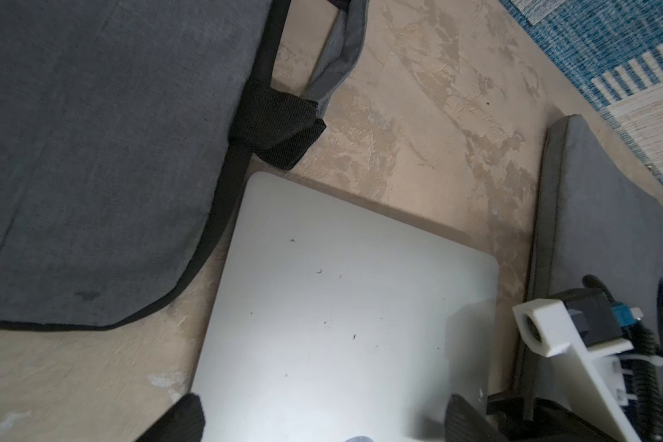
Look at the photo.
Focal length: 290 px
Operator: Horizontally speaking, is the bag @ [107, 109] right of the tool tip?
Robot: no
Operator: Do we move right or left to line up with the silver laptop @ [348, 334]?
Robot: right
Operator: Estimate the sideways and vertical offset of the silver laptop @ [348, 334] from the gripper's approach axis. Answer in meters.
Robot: 0.014 meters to the right, then 0.049 meters down
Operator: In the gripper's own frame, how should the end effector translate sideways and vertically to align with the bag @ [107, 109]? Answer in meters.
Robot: 0.103 meters to the left, then 0.082 meters up
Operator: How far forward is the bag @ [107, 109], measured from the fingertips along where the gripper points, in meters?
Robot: 0.085 meters
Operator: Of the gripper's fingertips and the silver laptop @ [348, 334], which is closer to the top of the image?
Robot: the silver laptop @ [348, 334]
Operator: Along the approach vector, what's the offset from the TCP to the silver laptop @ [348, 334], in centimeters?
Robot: 8.7 centimeters
